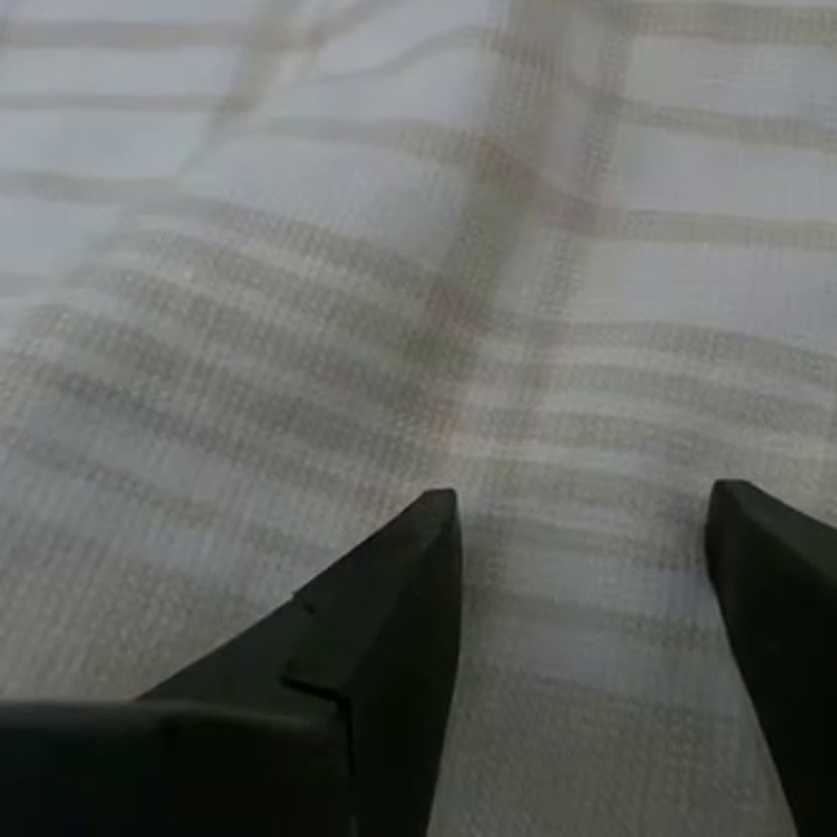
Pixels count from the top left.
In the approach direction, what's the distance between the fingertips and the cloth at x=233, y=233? 29 mm
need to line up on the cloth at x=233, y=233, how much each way 52 mm left and 36 mm up
